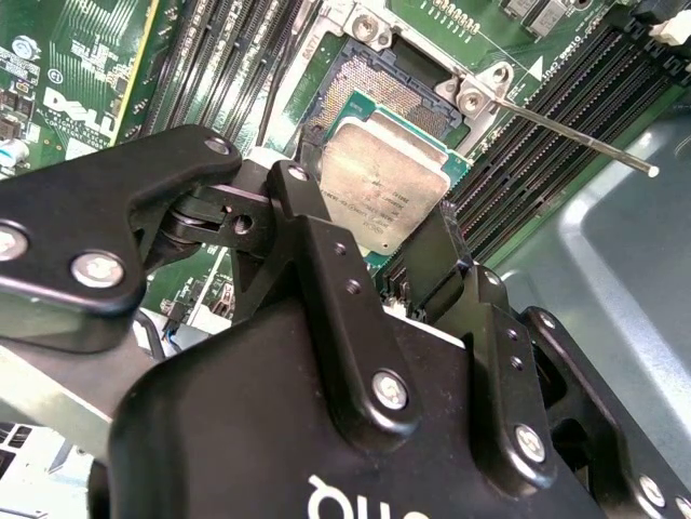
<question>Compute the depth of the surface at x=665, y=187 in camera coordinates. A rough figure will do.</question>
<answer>16 centimeters</answer>
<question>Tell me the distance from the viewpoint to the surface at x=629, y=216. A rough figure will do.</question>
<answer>16 centimeters</answer>
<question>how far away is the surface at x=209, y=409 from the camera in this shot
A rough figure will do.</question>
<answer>6 centimeters</answer>
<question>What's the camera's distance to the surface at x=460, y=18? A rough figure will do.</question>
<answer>14 centimeters</answer>
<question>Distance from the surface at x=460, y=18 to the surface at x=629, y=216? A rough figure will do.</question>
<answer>10 centimeters</answer>
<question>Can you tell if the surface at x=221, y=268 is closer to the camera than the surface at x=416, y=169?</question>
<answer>no</answer>
